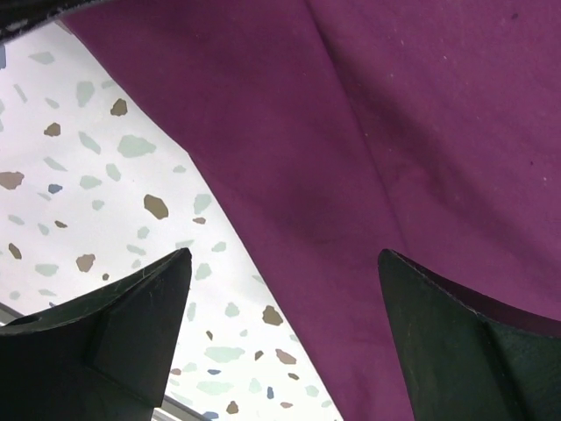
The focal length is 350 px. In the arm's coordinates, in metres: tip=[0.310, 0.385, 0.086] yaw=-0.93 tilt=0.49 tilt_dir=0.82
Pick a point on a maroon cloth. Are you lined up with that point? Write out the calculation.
Maroon cloth: pixel (349, 127)
Spot straight below the gripper: (296, 201)
Error right in the image ≈ 0.030 m
Error up in the image ≈ 0.046 m
Image right, in the arm's axes = (cos(yaw), sin(yaw)) = (cos(-0.93), sin(-0.93)) = (0.598, -0.802)
Image up, in the arm's axes = (-sin(yaw), cos(yaw)) = (0.802, 0.598)
Move = error right × image right + error up × image up = 0.030 × (0.598, -0.802) + 0.046 × (0.802, 0.598) = (0.055, 0.003) m
Goal = tip + move = (0.310, 0.385) + (0.055, 0.003) = (0.365, 0.388) m
Distance to move = √(0.055² + 0.003²) = 0.055 m
Lined up (within 0.02 m)? 0.055 ≥ 0.02, so no
